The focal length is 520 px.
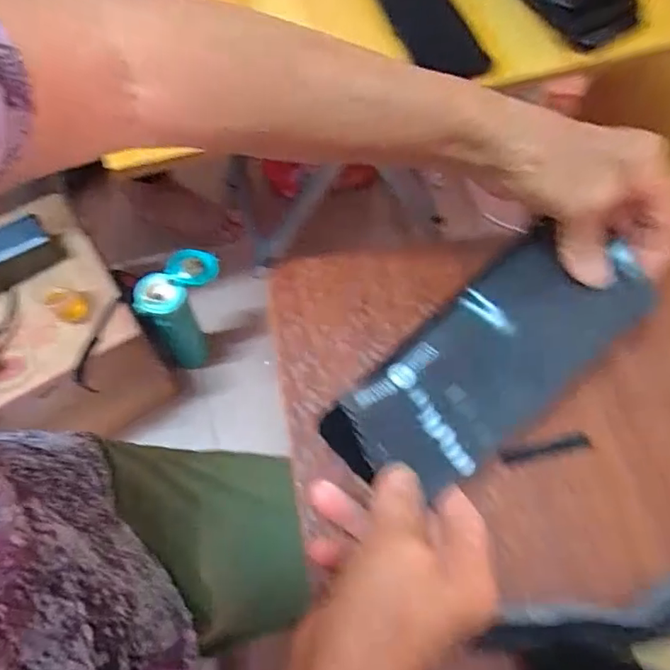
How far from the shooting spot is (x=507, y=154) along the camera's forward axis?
0.27m

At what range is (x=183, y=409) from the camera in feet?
2.83

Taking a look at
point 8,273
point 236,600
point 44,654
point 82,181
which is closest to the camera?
point 44,654

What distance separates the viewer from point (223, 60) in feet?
0.85

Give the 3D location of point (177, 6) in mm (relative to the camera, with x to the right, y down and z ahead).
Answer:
(-75, -156, 255)

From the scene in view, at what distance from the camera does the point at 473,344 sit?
30.7cm

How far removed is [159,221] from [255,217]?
0.18 m

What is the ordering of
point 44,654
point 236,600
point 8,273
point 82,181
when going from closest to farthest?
1. point 44,654
2. point 236,600
3. point 8,273
4. point 82,181

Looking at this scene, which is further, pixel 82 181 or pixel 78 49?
pixel 82 181

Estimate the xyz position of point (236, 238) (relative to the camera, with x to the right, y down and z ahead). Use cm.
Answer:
(-19.3, -18.8, 102.7)

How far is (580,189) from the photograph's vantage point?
0.902ft

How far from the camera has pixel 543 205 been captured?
0.29 metres

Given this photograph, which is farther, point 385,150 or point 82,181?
point 82,181

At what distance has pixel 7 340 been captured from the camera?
2.172 ft

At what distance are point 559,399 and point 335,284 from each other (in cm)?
16.4

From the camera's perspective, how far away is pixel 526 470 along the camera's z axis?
1.015 ft

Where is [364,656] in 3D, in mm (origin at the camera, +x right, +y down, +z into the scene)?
(10, 114, 183)

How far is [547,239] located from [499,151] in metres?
0.08

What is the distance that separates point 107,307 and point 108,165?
30.0 cm

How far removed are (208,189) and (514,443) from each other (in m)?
0.82

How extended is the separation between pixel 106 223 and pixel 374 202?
1.708 ft

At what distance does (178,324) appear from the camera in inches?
30.02
